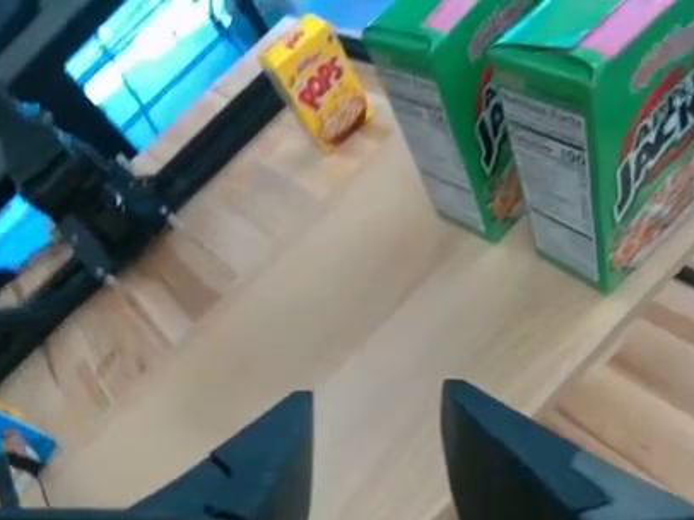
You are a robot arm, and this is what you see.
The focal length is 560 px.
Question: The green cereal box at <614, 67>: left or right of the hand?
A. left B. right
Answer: B. right

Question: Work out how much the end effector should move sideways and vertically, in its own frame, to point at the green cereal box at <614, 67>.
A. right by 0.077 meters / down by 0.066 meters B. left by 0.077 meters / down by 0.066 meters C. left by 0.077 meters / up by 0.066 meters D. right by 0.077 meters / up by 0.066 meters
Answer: D. right by 0.077 meters / up by 0.066 meters

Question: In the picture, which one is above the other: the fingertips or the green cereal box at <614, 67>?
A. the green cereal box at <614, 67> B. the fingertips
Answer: A. the green cereal box at <614, 67>

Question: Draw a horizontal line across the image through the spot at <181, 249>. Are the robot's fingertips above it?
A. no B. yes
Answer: A. no

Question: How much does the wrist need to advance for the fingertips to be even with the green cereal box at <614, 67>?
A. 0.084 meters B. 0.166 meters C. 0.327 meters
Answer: A. 0.084 meters

